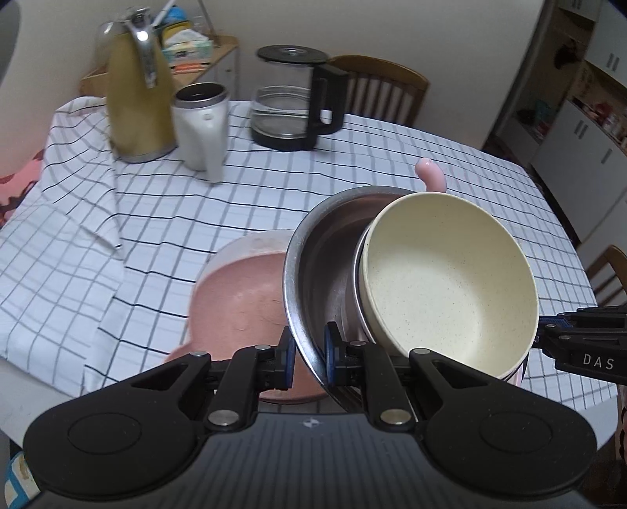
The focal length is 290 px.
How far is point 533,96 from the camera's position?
200.7 centimetres

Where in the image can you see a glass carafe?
[290,106]

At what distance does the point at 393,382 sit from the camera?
0.073 meters

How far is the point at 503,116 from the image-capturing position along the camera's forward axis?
2.376 meters

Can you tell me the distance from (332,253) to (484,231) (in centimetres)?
9.5

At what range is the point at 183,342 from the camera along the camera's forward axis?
0.287m

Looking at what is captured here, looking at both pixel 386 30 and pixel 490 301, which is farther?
pixel 386 30

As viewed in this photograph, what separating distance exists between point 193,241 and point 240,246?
0.087m

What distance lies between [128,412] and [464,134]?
1.616 meters

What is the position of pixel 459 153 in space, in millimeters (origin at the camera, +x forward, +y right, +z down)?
(633, 372, -270)

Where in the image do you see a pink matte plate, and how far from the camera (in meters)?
[239,298], 0.298 meters

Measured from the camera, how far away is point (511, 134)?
233.9 cm

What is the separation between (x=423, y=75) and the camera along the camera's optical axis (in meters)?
1.035

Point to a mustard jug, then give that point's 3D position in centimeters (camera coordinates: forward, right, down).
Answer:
[137,102], at (36.4, -28.0, -25.7)

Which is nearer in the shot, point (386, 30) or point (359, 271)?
point (359, 271)

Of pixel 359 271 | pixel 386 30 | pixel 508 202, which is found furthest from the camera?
pixel 386 30

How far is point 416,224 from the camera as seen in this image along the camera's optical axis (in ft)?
0.525

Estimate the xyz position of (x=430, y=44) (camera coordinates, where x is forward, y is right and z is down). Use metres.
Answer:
(0.913, 0.504, -0.912)

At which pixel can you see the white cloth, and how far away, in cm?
(156, 219), 38.0 cm

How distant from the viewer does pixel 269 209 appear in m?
0.419

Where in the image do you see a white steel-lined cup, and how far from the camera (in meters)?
(202,125), 0.359 meters

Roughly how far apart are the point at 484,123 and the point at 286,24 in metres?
1.049
